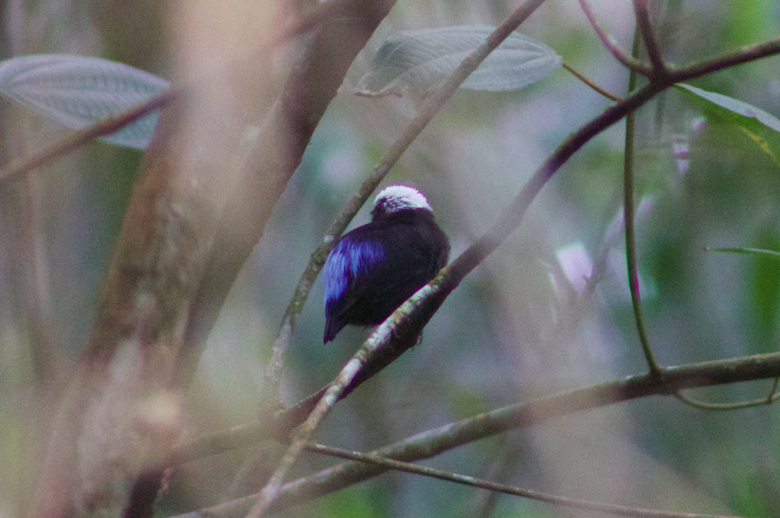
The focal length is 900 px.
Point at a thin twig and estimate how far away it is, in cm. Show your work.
Location: (630, 221)
Edges: (637, 27), (651, 371)
Apparent size = √((651 − 637)² + (371 − 27)²) = 344 px
Actual size ≈ 14.6 cm
Depth = focal length × actual size ÷ apparent size = 900 × 14.6 ÷ 344 = 38.2 cm
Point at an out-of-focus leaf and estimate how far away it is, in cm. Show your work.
Location: (447, 53)
Edges: (370, 67), (560, 56)
Apparent size = √((560 − 370)² + (67 − 56)²) = 190 px
Actual size ≈ 8.7 cm
Depth = focal length × actual size ÷ apparent size = 900 × 8.7 ÷ 190 = 41.2 cm
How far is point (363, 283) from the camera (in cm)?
57.7
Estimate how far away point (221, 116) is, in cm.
45.5
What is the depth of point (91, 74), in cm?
45.0
